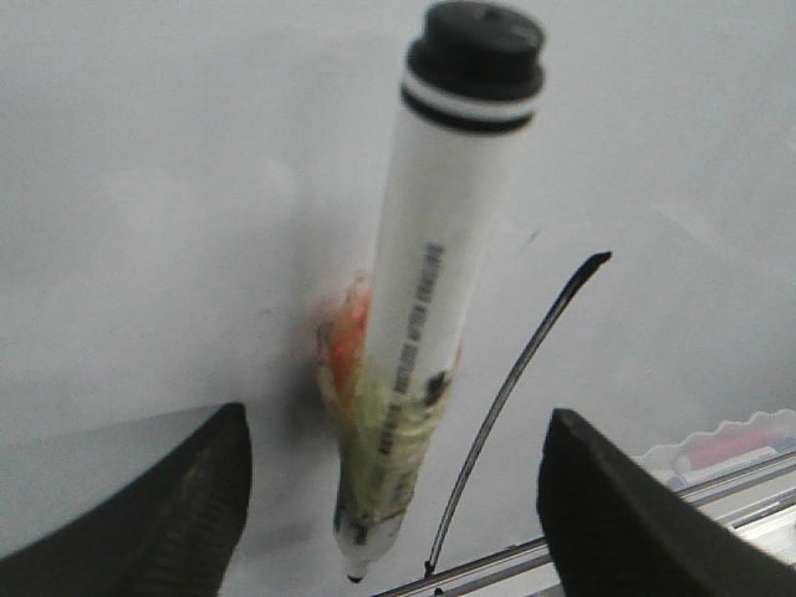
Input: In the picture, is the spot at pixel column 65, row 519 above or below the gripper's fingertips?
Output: below
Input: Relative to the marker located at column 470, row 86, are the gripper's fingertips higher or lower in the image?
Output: lower
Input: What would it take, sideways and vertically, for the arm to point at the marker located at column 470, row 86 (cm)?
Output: right: 0.8, up: 6.7
